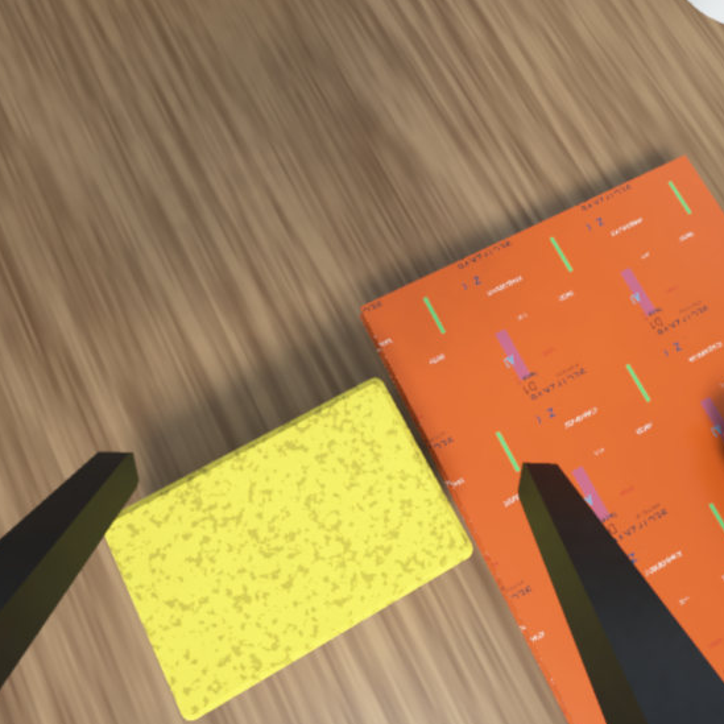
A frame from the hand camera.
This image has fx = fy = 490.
Which has the lower depth value, pixel [317, 583] or the book at [588, 393]?
A) pixel [317, 583]
B) the book at [588, 393]
Answer:
A)
How far is pixel [352, 181] from me, looking through this camera?
A) 135.4 cm
B) 71.6 cm
C) 20.0 cm
D) 37.8 cm
Answer:
C)
In the actual world, the sponge at [284, 545] is how far from pixel [168, 81]?
A) 11.1 cm
B) 19.0 cm
Answer:
B)
Does the sponge at [284, 545] fall at a range of less than 7.8 cm from the camera?
A) No
B) Yes
Answer:
A)
Which of these two is further from the camera: pixel [364, 249], pixel [365, 575]?
A) pixel [365, 575]
B) pixel [364, 249]
Answer:
B)
